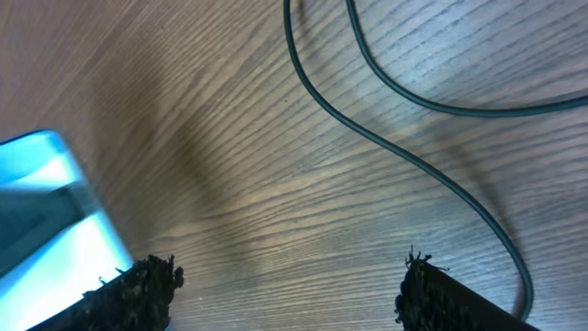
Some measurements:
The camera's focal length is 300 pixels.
Q1. My fingers vs the phone: how far apart, left to right? No need to be exact. Spell it out.
A1. left thirteen centimetres

Q2. How far in front of the end effector tip, along its axis, is the phone? No need to be exact. Spell it out.
A2. six centimetres

